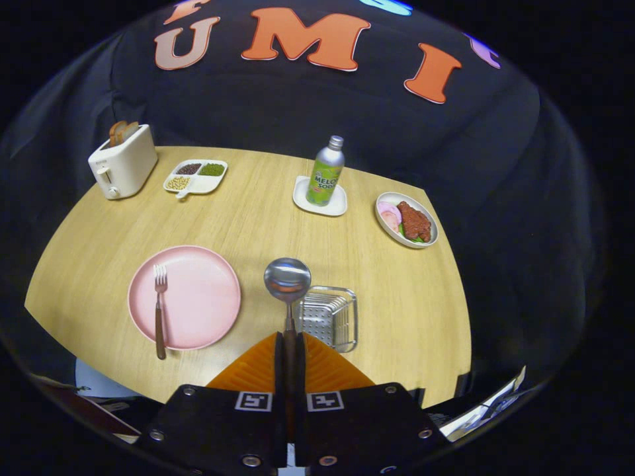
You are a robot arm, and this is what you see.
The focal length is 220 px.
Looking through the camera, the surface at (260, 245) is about 40.2 centimetres away.
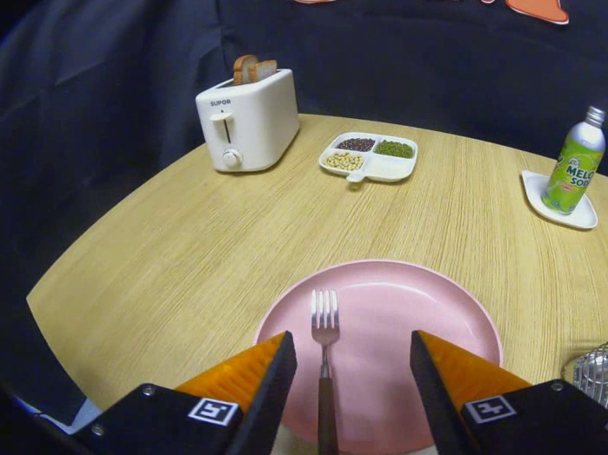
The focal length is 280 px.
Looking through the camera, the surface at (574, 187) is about 25.5 centimetres away.
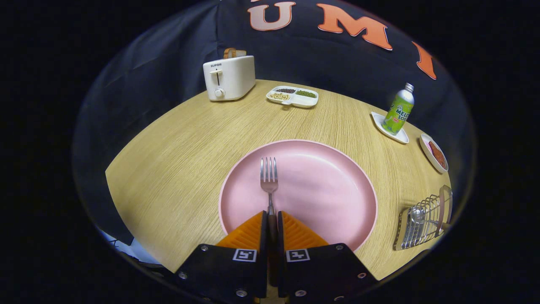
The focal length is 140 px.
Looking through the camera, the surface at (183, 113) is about 33.6 centimetres away.
